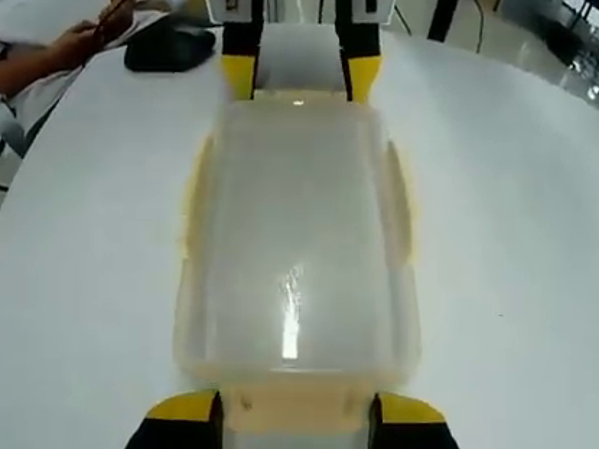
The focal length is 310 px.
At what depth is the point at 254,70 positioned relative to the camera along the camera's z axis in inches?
7.00

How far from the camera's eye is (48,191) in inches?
6.67

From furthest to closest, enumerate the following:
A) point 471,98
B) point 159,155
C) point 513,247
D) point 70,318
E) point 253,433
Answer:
point 471,98 → point 159,155 → point 513,247 → point 70,318 → point 253,433

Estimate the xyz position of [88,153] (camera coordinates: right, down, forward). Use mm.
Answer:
(-159, -57, 186)

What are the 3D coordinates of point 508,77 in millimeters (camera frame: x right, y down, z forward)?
(249, -181, 269)

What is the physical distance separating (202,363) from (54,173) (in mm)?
191

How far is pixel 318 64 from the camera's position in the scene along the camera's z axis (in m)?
0.239

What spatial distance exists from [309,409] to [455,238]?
11.8 cm

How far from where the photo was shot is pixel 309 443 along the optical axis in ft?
0.333

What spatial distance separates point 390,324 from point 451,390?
47 millimetres

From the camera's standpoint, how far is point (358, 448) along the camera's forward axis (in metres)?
0.103

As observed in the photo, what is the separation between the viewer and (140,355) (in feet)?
0.395

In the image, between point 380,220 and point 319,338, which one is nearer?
point 319,338

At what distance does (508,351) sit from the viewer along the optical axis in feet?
0.404

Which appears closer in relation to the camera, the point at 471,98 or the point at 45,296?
the point at 45,296

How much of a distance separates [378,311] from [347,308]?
1.5 centimetres

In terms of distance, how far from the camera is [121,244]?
149 millimetres
